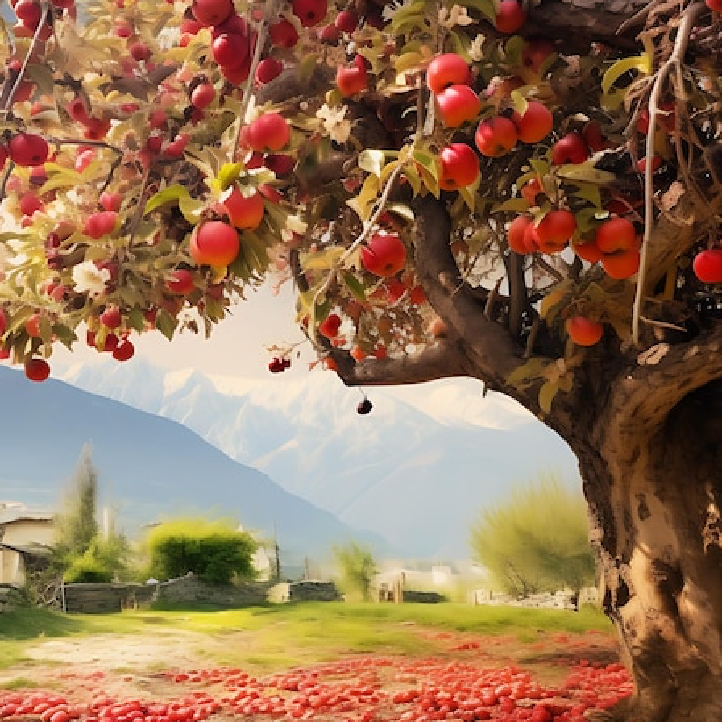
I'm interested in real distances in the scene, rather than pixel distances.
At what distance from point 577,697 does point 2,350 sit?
9.44 ft

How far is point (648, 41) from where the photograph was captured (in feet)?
5.40

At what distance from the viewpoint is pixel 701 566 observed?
2.80 meters

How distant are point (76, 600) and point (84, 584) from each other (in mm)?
232

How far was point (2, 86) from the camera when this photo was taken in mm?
1804

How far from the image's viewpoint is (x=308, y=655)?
17.9 ft

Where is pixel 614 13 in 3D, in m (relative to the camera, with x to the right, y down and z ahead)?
(0.59, -0.82, 1.85)

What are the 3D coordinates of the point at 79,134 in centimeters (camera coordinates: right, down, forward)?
(-92, -74, 246)

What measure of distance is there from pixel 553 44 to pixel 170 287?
124 cm

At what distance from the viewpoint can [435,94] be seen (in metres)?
1.54

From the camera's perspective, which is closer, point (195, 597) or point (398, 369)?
point (398, 369)

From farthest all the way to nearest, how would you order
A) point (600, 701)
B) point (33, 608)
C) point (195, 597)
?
1. point (195, 597)
2. point (33, 608)
3. point (600, 701)

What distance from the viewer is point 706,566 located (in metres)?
2.81

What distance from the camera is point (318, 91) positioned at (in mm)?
2315

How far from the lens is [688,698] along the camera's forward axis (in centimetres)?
281

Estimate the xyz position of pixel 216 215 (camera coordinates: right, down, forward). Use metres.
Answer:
(-0.25, -0.25, 1.31)

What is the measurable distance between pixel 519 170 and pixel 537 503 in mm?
6867

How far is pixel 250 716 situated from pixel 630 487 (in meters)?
1.99

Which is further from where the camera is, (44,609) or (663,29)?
(44,609)

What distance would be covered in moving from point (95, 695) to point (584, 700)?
2519 mm

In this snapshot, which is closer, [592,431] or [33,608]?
[592,431]

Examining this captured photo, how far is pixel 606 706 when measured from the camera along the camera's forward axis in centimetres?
319

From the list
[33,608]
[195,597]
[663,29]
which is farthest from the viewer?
[195,597]
